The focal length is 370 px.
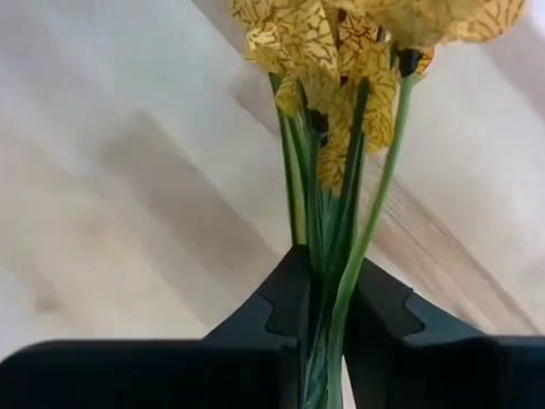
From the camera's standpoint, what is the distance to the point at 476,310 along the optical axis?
0.145m

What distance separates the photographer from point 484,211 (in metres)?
0.140

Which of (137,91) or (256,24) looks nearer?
(256,24)

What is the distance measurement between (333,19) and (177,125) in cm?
9.0

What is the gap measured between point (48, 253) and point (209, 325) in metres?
0.079

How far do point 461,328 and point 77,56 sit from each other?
0.557 ft

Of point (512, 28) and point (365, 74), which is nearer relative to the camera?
point (365, 74)

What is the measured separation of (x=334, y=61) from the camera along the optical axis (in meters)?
0.084

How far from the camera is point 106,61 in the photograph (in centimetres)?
15.5

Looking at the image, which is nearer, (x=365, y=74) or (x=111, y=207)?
(x=365, y=74)

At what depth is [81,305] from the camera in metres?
0.169

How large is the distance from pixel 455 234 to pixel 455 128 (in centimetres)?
4.2

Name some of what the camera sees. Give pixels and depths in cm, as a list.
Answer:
- yellow blooms [341, 47]: 8.3 cm

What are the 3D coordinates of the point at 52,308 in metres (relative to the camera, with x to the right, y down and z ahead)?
(-0.099, 0.047, 0.172)

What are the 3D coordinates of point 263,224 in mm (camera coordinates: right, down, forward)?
(-3, 8, 154)

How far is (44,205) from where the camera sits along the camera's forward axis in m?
0.166

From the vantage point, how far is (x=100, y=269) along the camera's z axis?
166 mm

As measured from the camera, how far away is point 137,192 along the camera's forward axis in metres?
0.160
